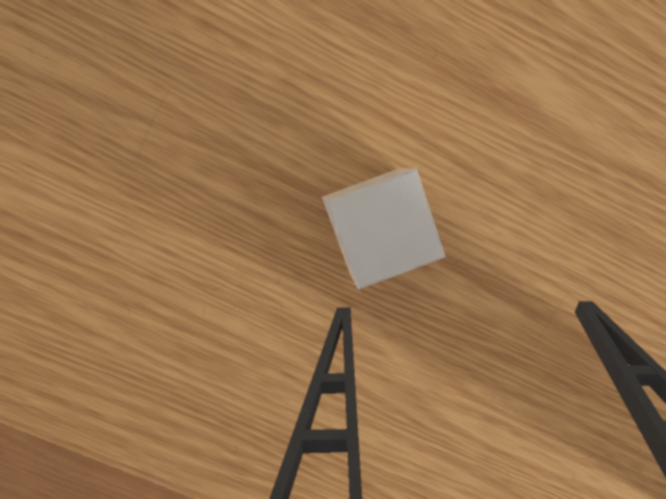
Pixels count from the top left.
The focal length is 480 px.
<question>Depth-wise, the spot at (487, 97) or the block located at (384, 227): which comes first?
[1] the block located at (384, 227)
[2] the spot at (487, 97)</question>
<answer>[1] the block located at (384, 227)</answer>
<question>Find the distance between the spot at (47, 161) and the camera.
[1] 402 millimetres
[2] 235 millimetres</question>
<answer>[2] 235 millimetres</answer>
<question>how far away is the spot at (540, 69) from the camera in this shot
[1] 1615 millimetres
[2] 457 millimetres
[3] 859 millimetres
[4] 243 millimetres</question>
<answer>[4] 243 millimetres</answer>
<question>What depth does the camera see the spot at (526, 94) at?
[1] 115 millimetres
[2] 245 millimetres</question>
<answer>[2] 245 millimetres</answer>
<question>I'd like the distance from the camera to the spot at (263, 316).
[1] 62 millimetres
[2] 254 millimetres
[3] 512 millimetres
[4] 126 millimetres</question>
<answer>[2] 254 millimetres</answer>
